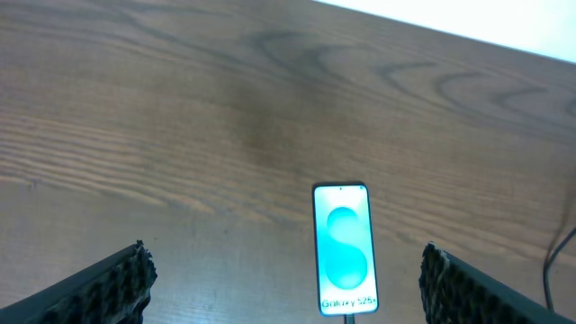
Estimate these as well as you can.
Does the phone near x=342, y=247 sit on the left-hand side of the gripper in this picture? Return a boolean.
false
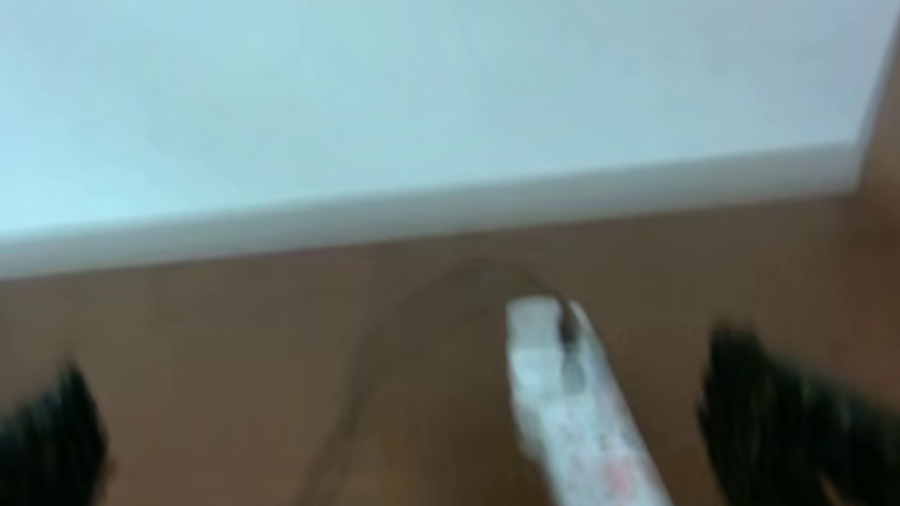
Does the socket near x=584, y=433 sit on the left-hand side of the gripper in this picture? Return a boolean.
false
